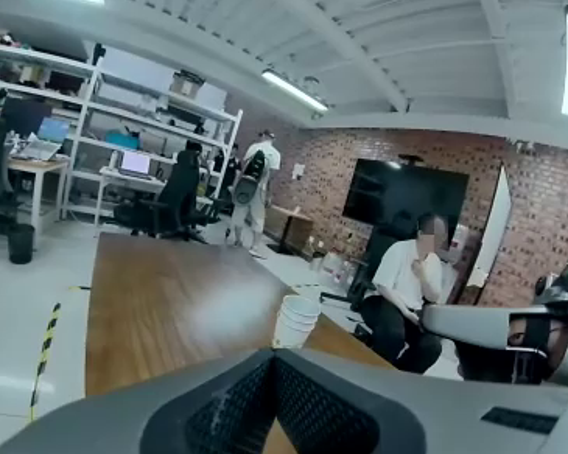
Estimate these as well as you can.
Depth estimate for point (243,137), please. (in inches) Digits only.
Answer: 250.3
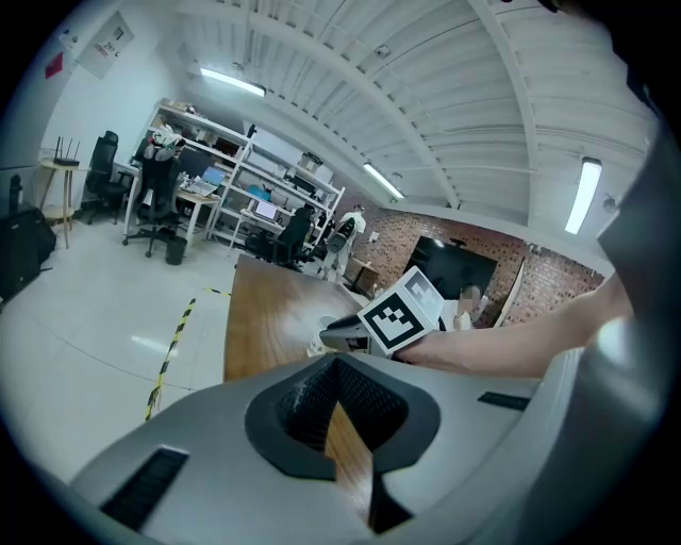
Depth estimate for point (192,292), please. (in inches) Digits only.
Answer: 46.0
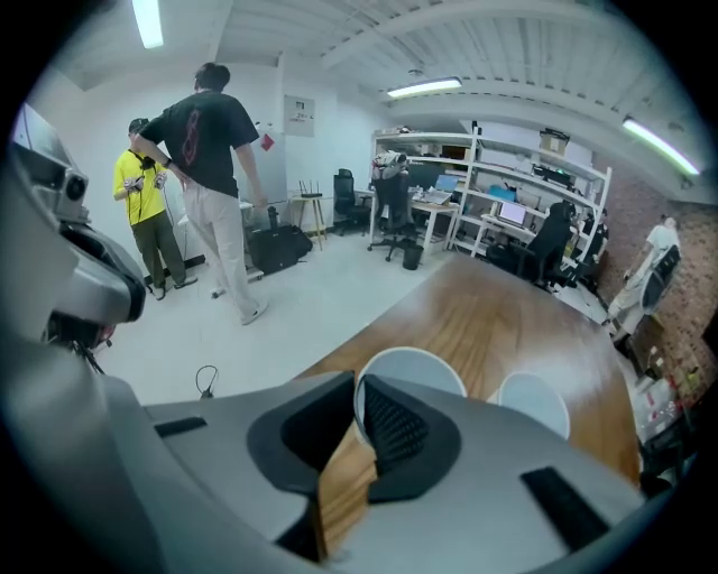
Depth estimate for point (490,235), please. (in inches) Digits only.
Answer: 102.5
